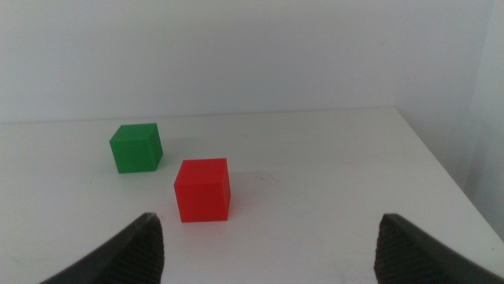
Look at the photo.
**How broad is the green cube at (137, 147)? Roughly is fine.**
7 cm

**What depth does the camera see the small matte red cube at (202, 191) at? Roughly is fine.**
37 cm

